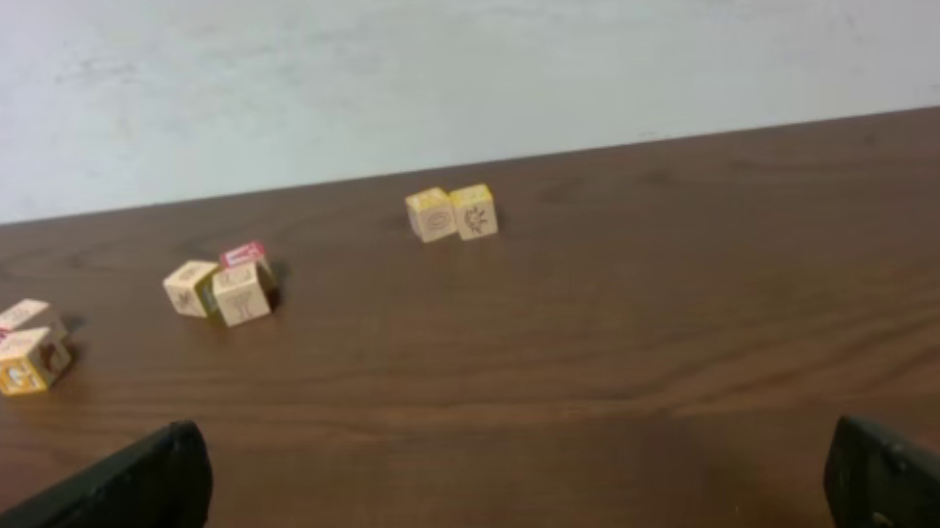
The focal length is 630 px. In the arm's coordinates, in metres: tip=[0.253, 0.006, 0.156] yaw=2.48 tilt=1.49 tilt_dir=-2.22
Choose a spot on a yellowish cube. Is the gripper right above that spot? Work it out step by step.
Yellowish cube: pixel (469, 199)
Spot straight below the gripper: below the image
Error right in the image ≈ -0.050 m
Error up in the image ≈ 0.363 m
Image right, in the arm's axes = (cos(yaw), sin(yaw)) = (cos(2.48), sin(2.48)) = (-0.789, 0.614)
Image up, in the arm's axes = (-sin(yaw), cos(yaw)) = (-0.614, -0.789)
Move = error right × image right + error up × image up = -0.050 × (-0.789, 0.614) + 0.363 × (-0.614, -0.789) = (-0.183, -0.317) m
New position = tip + move = (0.253, 0.006) + (-0.183, -0.317) = (0.070, -0.311) m
Length of the move = √((-0.183)² + (-0.317)²) = 0.366 m
Lined up (within 0.02 m)? 0.366 ≥ 0.02, so no
